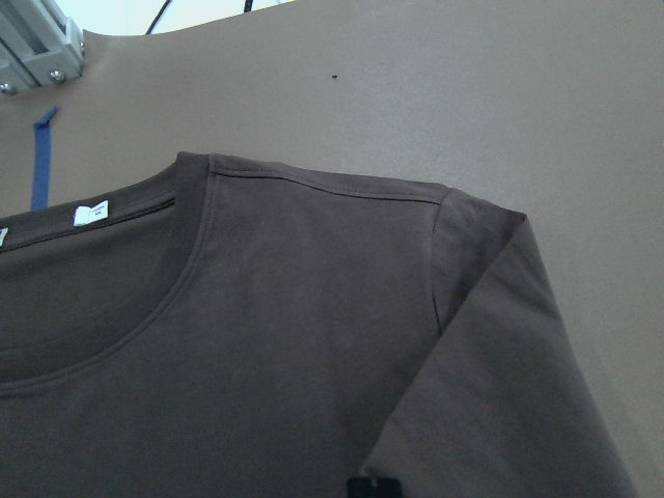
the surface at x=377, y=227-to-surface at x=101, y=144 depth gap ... 0.04 m
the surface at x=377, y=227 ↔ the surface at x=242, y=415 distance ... 0.11 m
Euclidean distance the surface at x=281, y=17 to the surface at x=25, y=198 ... 0.20 m
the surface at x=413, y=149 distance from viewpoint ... 0.27 m
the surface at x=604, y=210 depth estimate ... 0.24 m
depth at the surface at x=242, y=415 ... 0.22 m
